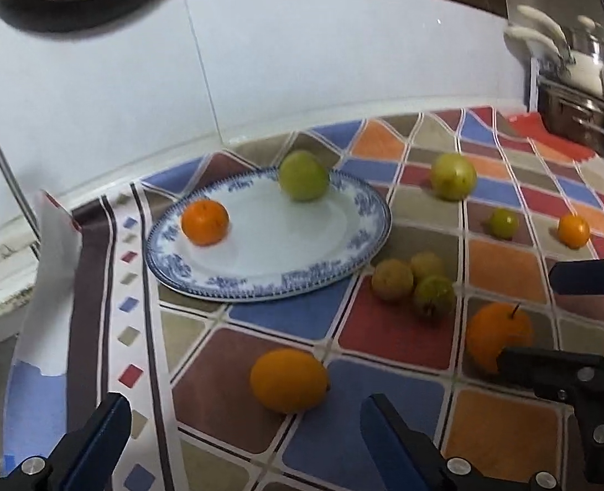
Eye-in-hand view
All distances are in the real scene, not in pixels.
The spot at pixel x=406, y=474 and the spot at pixel x=41, y=350 are 26.7 centimeters apart.
The camera is separated from the spot at pixel x=270, y=482 by 12.7 centimeters.
The distance from the camera to the spot at pixel x=522, y=237 comes out to 27.3 centimeters.
Relative to the camera, the spot at pixel x=406, y=474 sits at a depth of 7.0 centimeters.
From the lens, the spot at pixel x=471, y=219 is about 29.9 centimeters away.
